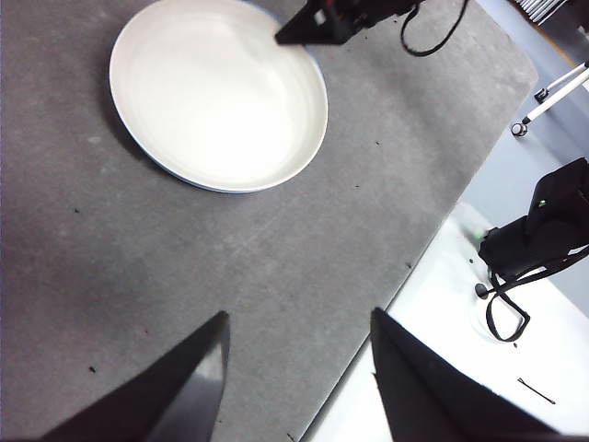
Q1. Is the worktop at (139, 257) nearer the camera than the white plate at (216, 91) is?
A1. Yes

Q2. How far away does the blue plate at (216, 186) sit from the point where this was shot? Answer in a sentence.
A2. Seen from the camera, the blue plate at (216, 186) lies at a depth of 374 mm.

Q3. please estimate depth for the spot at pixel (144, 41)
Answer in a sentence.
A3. The spot at pixel (144, 41) lies at roughly 399 mm from the camera.

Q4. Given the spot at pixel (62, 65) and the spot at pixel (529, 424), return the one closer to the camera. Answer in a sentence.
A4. Depth-wise, of the spot at pixel (62, 65) and the spot at pixel (529, 424), the nearer is the spot at pixel (529, 424).

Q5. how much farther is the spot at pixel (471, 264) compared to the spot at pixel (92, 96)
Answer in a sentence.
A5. Relative to the spot at pixel (92, 96), the spot at pixel (471, 264) is further back by 129 mm.

